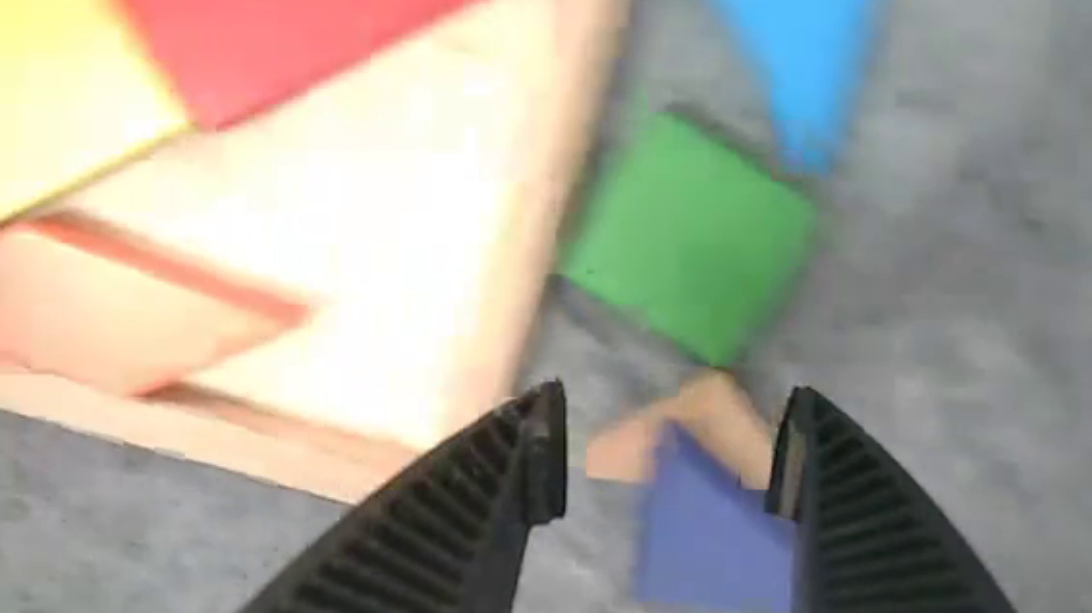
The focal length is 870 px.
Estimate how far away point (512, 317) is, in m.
0.161
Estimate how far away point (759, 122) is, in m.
0.162
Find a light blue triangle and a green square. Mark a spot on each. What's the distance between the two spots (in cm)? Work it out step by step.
Light blue triangle: at (799, 14), depth ≈ 14.8 cm
Green square: at (691, 239), depth ≈ 15.8 cm
Offset in the image plane ≈ 4.2 cm
Depth offset = 15.8 − 14.8 = 1.0 cm
Straight-line distance = √(offset in the image plane² + depth offset²) = √(4.2² + 1.0²) = 4.3 cm
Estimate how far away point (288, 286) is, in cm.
16.6
